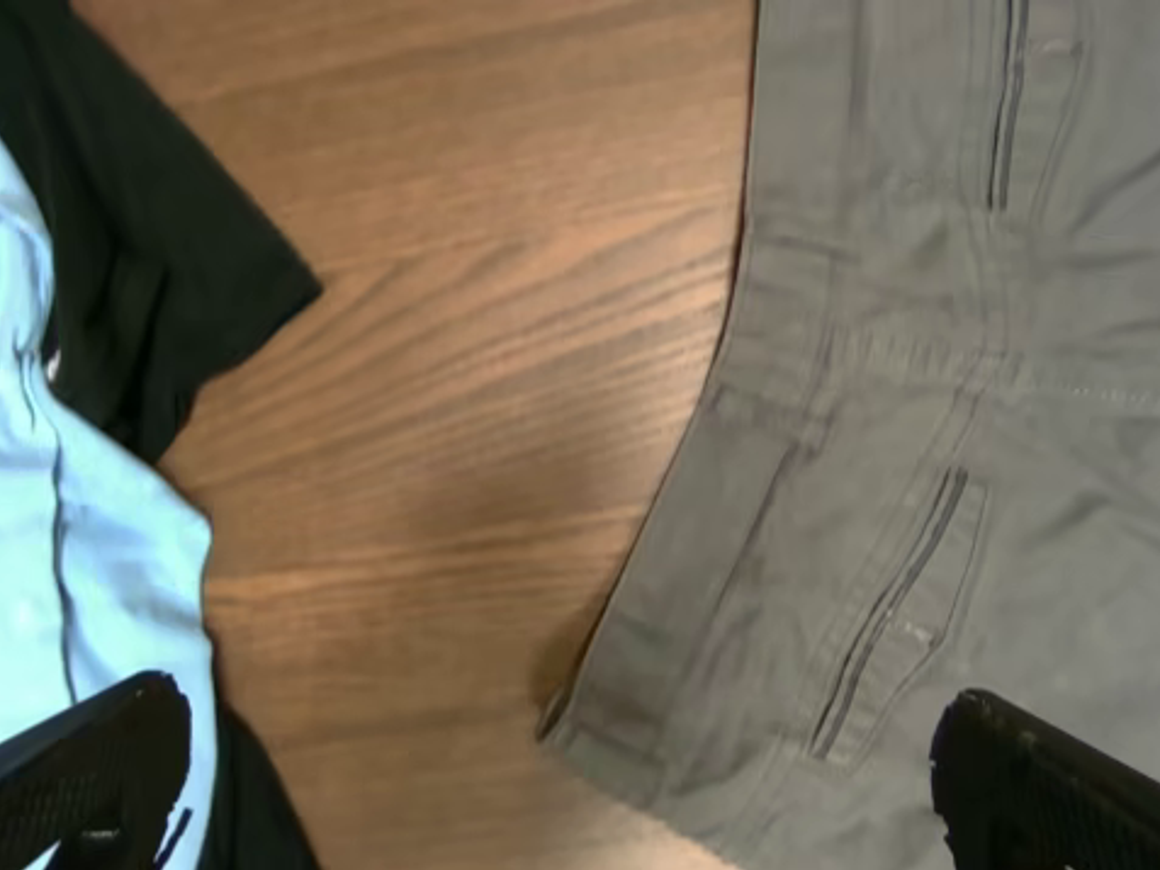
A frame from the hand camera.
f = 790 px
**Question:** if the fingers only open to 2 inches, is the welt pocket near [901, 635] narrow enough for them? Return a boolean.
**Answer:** True

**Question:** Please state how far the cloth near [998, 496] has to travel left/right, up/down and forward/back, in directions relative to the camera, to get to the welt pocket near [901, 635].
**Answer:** Left by 1.6 inches / down by 2.2 inches / forward by 0.1 inches

